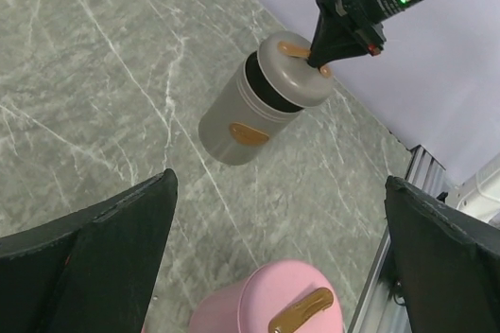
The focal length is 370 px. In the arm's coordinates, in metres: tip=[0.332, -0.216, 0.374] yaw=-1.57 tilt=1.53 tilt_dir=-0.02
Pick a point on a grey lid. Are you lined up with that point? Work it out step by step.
Grey lid: at (301, 84)
Going straight down, the gripper lands at: (117, 323)
Gap right in the picture ≈ 0.104 m
Gap up in the picture ≈ 0.239 m
Picture right, in the arm's axes = (cos(yaw), sin(yaw)) = (cos(-1.57), sin(-1.57)) = (0.001, -1.000)
Picture up, in the arm's axes = (-sin(yaw), cos(yaw)) = (1.000, 0.001)
Move = gap right · picture right + gap up · picture up = 0.104 · (0.001, -1.000) + 0.239 · (1.000, 0.001) = (0.239, -0.104) m
Target = tip + move = (0.332, -0.216) + (0.239, -0.104) = (0.571, -0.320) m
Distance to move = √(0.239² + (-0.104)²) = 0.261 m
Lined up (within 0.02 m)? 0.261 ≥ 0.02, so no
